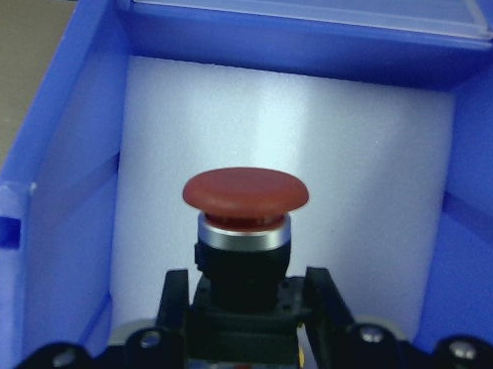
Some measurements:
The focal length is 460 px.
- Estimate the actual length of the red button. Answer in centimeters. Leave out the unit.
= 3.8
- depth from camera for the red button
Answer in centimeters. Leave out the unit.
= 13.7
